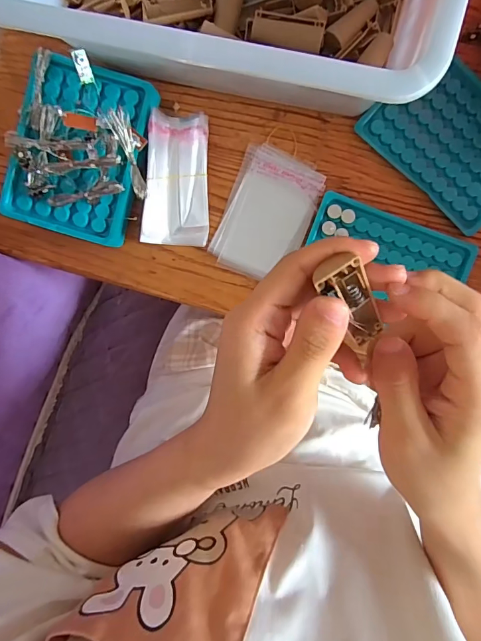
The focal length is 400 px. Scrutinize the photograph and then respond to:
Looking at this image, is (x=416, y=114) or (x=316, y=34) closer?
(x=316, y=34)

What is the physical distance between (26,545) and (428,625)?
24.7 centimetres

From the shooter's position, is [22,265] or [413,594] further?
[22,265]

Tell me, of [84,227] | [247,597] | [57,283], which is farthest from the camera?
[57,283]

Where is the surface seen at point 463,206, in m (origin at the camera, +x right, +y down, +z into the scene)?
(0.184, -0.095, 0.314)

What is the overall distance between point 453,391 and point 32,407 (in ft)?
1.473

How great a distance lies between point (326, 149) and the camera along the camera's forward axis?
32.4 cm

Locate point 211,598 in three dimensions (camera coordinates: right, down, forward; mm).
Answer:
(-13, 140, 217)

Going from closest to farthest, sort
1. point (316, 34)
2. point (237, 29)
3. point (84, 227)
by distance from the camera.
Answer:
point (316, 34) → point (237, 29) → point (84, 227)

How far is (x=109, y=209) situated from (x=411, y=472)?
28.5 centimetres

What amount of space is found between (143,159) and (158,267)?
8.9 centimetres

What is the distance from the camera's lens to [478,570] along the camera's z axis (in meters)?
0.216

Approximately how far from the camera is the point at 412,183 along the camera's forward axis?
31.7 cm

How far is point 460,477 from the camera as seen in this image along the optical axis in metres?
0.184

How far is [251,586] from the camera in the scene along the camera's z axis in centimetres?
22.6

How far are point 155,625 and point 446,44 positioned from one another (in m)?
0.332

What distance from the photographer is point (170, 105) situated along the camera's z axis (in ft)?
1.085

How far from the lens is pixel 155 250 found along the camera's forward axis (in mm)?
356

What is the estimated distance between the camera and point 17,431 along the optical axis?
1.548 feet

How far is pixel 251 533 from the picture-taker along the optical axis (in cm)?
25.4

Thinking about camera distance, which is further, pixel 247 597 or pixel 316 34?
pixel 316 34

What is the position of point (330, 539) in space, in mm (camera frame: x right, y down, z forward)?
(58, 136, 261)

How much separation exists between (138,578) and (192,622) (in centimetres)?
4.3
